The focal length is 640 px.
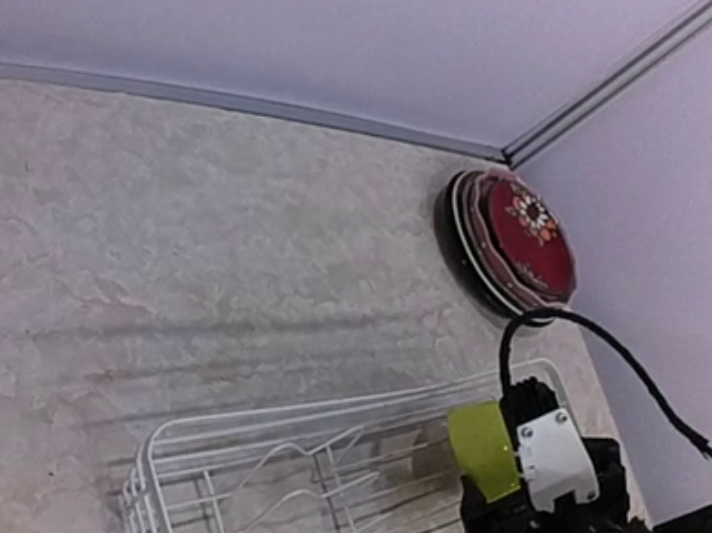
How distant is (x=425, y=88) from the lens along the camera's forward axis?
2.622ft

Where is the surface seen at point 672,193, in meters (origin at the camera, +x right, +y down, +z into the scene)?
(0.461, -0.105, 0.855)

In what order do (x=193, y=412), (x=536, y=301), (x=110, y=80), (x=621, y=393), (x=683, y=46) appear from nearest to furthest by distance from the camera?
1. (x=193, y=412)
2. (x=110, y=80)
3. (x=536, y=301)
4. (x=683, y=46)
5. (x=621, y=393)

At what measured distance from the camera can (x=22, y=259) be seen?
1.382 feet

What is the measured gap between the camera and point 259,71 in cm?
66.5

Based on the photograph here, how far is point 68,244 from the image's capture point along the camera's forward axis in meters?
0.451

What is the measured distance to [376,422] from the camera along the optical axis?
561mm

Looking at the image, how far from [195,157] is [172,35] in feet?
0.399

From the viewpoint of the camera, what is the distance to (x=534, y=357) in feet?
2.546

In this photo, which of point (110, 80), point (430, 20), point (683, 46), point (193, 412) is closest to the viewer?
point (193, 412)

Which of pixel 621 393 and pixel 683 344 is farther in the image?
pixel 621 393

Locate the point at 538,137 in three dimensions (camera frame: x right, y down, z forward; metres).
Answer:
(0.296, -0.208, 1.002)

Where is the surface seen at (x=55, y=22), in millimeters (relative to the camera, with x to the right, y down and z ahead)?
(-262, -216, 496)

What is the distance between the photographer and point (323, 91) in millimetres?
737

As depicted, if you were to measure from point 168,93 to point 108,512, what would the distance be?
409mm

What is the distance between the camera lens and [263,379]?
20.03 inches

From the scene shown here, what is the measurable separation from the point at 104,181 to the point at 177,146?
91mm

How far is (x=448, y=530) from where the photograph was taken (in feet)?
1.820

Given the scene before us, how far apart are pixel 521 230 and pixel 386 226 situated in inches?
7.31

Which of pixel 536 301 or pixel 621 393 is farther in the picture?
pixel 621 393

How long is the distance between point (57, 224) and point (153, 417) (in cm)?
16.4

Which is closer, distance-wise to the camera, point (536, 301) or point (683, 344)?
point (536, 301)

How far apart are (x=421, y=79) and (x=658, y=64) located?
1.270ft
